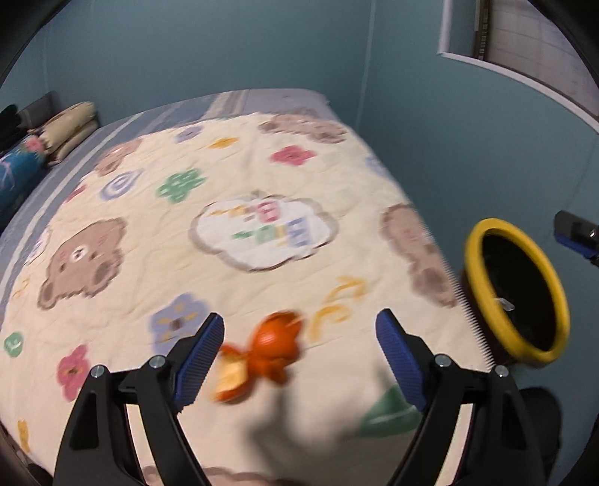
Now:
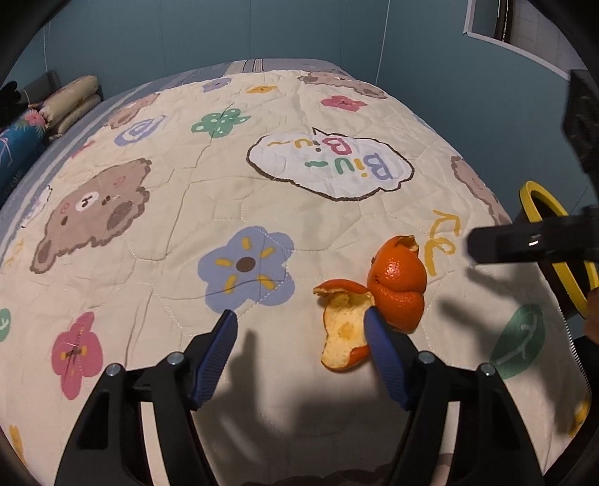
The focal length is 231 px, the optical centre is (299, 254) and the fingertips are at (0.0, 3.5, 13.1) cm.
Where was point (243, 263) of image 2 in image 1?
[176, 322]
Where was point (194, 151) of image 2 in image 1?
[157, 217]
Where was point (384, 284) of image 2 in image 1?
[257, 350]
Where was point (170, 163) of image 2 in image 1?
[139, 228]
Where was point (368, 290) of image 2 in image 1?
[246, 352]
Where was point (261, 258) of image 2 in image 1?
[188, 319]
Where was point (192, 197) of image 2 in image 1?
[150, 264]
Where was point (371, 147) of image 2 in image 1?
[300, 210]
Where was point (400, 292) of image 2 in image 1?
[268, 358]
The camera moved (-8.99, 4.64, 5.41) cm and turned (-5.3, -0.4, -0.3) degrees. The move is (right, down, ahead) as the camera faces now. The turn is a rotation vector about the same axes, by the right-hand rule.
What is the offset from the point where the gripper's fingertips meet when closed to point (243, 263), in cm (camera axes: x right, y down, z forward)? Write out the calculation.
Match in image 1: (176, 322)
Lens distortion: too large to triangulate
Depth by eye ≈ 17.1 cm
Right of the camera ≈ -4.3 cm
Down from the camera ≈ 0.7 cm
From the fingertips = (right, down, depth) − fingertips = (-4.3, 0.7, 17.1) − (0.0, 3.5, 13.1) = (-4.3, -2.8, 4.0) cm
Would closing now pinch that exact spot? no
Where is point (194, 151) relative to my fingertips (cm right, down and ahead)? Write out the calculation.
Match in image 1: (157, 217)
Lens distortion: too large to triangulate
Depth by eye ≈ 26.2 cm
Right of the camera ≈ -14.0 cm
Down from the camera ≈ -13.7 cm
From the fingertips = (right, down, depth) − fingertips = (-14.0, -13.7, 26.2) − (0.0, 3.5, 13.1) = (-14.0, -17.2, 13.1) cm
Would closing now pinch that exact spot? no
